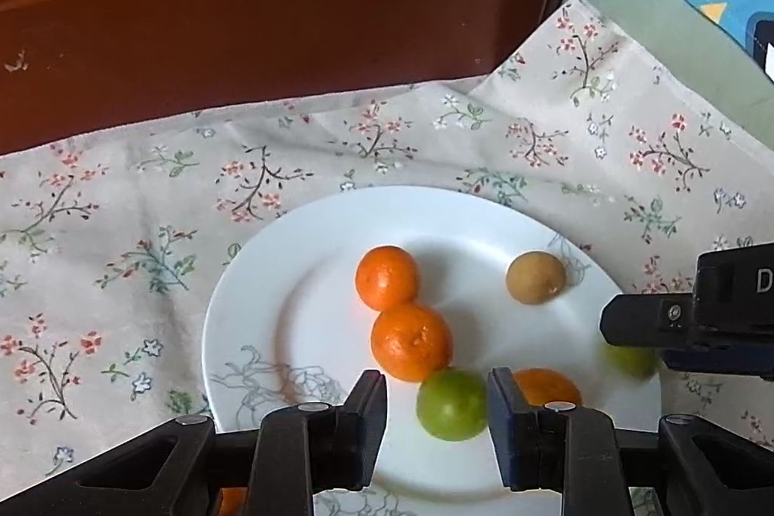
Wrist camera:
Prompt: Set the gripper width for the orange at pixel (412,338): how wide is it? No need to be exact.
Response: About 3 cm.

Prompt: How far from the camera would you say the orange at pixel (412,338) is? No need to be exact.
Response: About 22 cm.

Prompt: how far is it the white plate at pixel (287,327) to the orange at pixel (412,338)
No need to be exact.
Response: About 6 cm.

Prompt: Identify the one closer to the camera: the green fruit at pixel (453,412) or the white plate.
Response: The green fruit.

